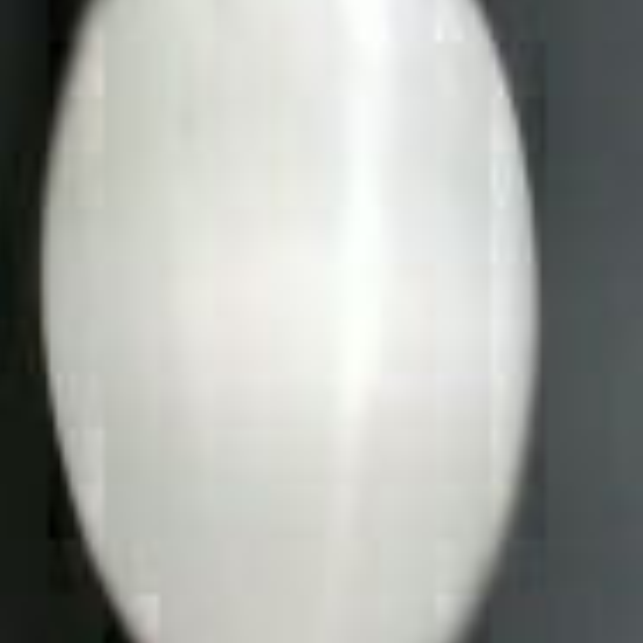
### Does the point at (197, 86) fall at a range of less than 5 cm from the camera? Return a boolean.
false

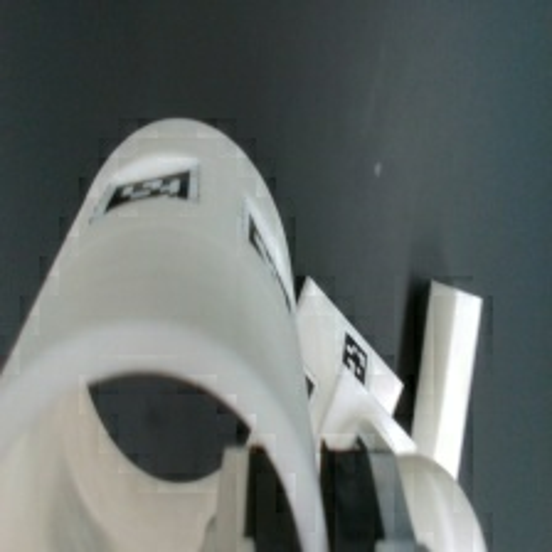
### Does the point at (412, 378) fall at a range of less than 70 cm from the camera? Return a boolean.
true

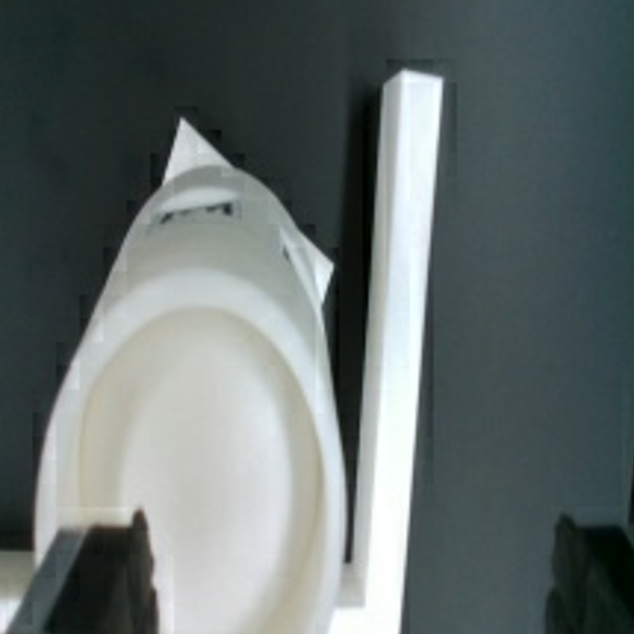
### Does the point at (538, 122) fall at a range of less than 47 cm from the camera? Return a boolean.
true

